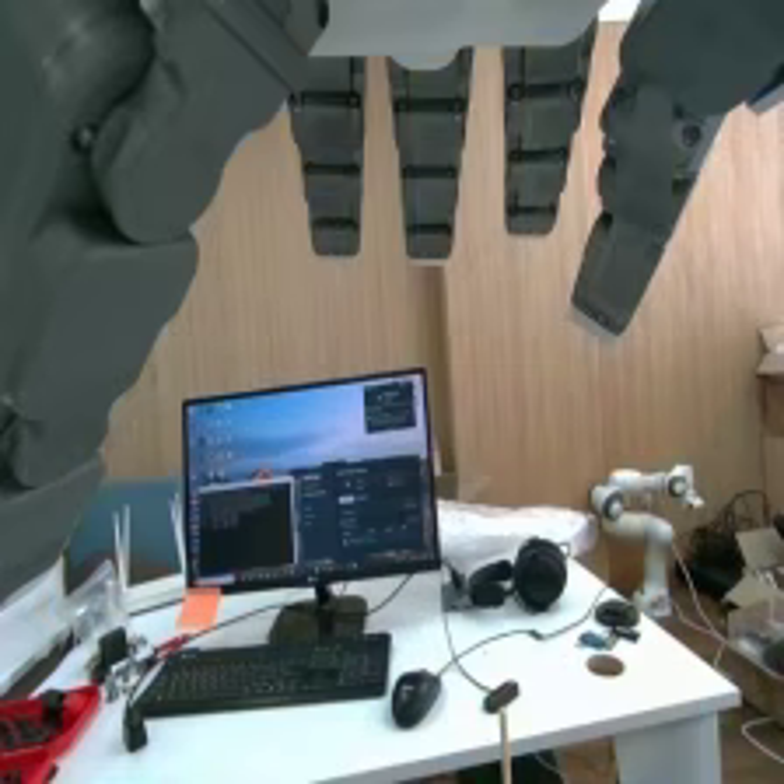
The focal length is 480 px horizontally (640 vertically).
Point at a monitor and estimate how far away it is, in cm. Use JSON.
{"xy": [323, 484], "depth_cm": 102.3}
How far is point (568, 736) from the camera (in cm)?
67.3
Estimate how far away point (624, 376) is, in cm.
276.2
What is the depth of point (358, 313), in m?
2.752
